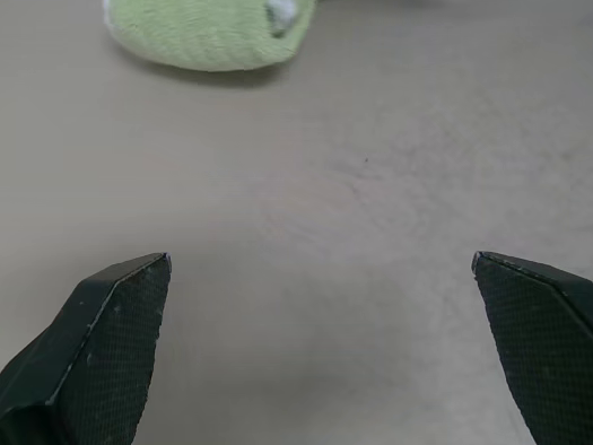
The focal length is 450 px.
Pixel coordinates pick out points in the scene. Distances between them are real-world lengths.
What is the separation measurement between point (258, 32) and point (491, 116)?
11.2 cm

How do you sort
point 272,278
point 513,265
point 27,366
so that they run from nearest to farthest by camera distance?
1. point 27,366
2. point 513,265
3. point 272,278

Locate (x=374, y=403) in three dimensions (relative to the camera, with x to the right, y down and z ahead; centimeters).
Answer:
(2.4, 5.5, 13.5)

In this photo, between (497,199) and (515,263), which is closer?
(515,263)

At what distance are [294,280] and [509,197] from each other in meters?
0.094

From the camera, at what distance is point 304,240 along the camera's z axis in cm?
17.5

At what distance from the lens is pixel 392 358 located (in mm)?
144

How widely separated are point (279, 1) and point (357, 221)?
0.103 meters

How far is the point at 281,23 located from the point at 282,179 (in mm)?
70

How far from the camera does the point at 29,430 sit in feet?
0.180

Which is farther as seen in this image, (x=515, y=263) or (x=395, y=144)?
(x=395, y=144)

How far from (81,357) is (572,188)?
19.0 centimetres

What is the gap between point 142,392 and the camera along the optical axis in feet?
0.274

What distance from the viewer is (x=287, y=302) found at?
0.520 feet

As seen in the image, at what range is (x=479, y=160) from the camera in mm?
193

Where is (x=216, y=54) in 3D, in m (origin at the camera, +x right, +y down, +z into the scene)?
(-0.036, -0.076, 0.201)

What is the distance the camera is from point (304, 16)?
0.684ft

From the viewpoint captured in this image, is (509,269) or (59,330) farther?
(509,269)

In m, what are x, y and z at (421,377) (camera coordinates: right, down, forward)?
(0.039, 0.048, 0.139)

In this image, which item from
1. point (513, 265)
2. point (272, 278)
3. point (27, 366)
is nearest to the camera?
point (27, 366)

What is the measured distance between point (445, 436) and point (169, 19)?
0.644ft

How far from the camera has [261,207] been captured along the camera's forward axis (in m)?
0.185

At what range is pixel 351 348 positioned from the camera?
147mm
